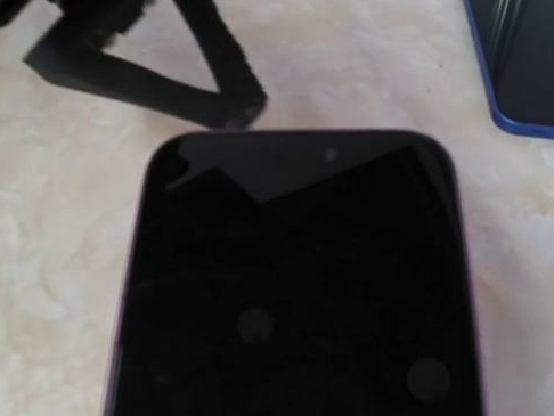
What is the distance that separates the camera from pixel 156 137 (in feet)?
0.85

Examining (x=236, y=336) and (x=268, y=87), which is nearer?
(x=236, y=336)

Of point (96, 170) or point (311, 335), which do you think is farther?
point (96, 170)

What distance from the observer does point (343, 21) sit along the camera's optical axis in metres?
0.33

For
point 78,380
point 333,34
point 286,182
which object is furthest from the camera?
point 333,34

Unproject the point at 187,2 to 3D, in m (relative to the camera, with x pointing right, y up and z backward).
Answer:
(-0.029, 0.067, -0.184)

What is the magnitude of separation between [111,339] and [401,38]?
225 millimetres

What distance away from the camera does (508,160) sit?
0.25 m

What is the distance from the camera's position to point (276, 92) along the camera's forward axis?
281mm

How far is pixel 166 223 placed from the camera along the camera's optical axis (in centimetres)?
12.1

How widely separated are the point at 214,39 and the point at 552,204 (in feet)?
0.52

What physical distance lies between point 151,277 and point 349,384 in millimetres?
44

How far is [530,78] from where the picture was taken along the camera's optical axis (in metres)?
0.28

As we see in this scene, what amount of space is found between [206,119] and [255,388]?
0.10 metres

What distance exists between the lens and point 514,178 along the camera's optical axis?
24.6cm

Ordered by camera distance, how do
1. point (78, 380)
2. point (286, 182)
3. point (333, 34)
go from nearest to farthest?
1. point (286, 182)
2. point (78, 380)
3. point (333, 34)

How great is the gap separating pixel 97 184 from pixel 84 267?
0.04 metres

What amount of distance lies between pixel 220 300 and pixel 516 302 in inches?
5.45

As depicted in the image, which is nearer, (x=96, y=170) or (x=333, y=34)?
(x=96, y=170)

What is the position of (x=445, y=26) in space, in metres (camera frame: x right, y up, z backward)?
(0.098, 0.106, -0.325)

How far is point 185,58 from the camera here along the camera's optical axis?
300 millimetres

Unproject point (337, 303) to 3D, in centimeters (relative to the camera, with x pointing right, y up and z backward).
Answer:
(1.1, -1.8, -10.8)

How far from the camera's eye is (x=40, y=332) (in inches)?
7.64
